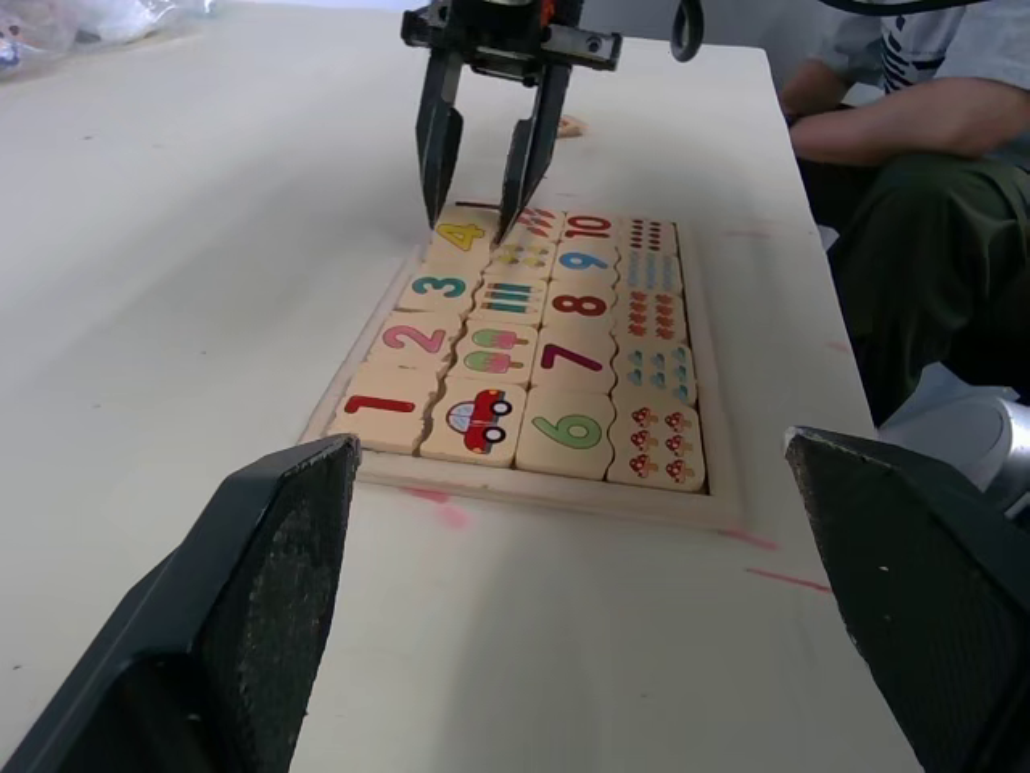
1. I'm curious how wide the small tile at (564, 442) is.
0.026 metres, roughly.
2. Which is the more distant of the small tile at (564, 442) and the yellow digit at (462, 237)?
That would be the yellow digit.
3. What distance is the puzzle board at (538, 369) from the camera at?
The camera is 0.222 metres from the puzzle board at (538, 369).
